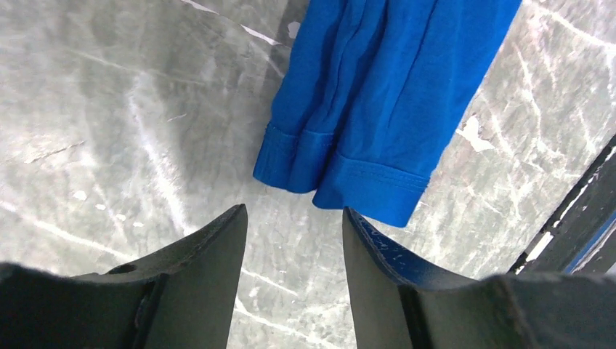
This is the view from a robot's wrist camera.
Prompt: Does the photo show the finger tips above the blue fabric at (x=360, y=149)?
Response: no

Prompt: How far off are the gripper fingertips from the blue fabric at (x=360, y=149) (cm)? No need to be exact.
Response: 4

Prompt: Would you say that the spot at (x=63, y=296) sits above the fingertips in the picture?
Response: no

